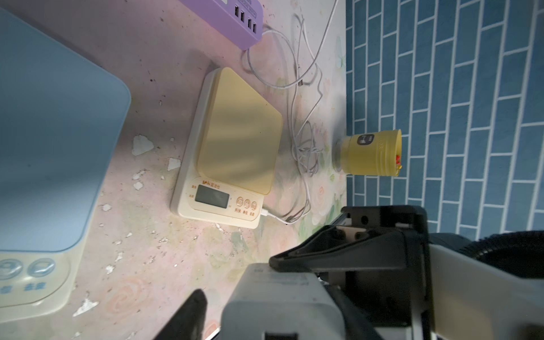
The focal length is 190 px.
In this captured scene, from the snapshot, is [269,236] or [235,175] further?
[269,236]

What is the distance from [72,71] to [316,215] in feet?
1.577

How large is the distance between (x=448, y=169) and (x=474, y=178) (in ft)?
0.181

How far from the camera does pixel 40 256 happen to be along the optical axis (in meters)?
0.116

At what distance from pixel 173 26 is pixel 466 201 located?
753 millimetres

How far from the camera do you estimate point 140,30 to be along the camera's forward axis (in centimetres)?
18.8

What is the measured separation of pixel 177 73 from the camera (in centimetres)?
21.5

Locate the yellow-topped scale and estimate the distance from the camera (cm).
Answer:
(235, 132), 23.8 cm

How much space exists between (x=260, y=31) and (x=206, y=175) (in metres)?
0.204

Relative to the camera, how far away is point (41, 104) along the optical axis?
12.0cm

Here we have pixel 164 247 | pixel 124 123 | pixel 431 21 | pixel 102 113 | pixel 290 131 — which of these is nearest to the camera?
pixel 102 113

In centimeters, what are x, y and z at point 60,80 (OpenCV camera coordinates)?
(-14.3, -5.7, 12.8)

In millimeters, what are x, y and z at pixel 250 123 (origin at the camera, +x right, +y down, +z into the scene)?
(-30, -56, 258)

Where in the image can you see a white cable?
(276,218)

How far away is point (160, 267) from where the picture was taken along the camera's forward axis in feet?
0.662

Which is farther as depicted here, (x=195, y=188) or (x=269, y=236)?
(x=269, y=236)

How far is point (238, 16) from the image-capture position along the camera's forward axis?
24.1cm

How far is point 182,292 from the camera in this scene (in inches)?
8.67

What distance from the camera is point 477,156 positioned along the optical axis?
0.516 m
